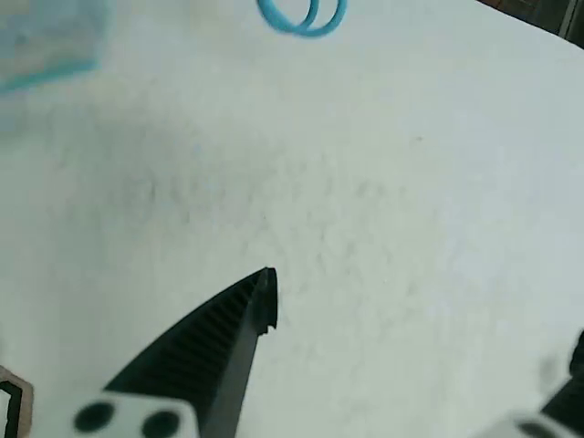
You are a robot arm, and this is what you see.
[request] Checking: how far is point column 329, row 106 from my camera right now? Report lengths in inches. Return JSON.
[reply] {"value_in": 14.9}
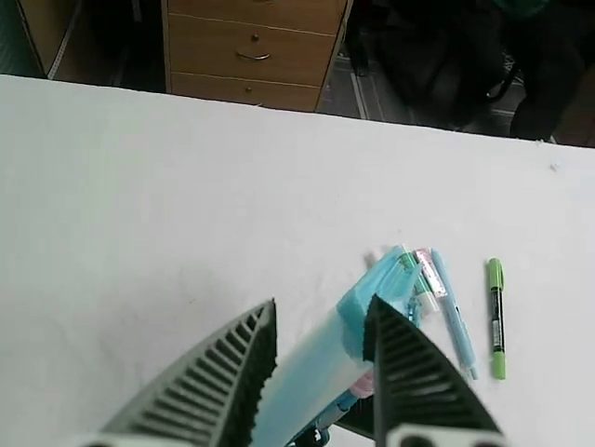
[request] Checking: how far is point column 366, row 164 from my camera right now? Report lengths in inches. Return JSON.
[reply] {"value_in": 21.3}
